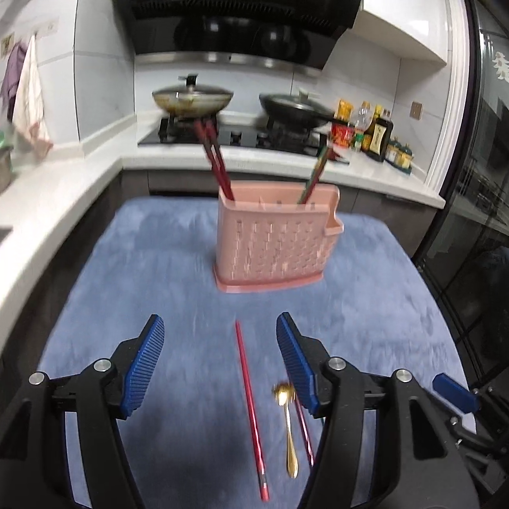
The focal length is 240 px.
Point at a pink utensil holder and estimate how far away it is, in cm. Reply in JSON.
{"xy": [273, 243], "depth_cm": 31.0}
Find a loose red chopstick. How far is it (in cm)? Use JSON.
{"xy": [249, 407], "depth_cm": 23.3}
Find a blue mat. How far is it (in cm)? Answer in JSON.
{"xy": [148, 274], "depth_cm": 37.6}
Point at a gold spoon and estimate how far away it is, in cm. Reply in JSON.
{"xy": [287, 423], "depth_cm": 21.7}
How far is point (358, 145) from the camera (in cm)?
97.3
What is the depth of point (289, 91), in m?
0.980
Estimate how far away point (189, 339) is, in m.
0.298
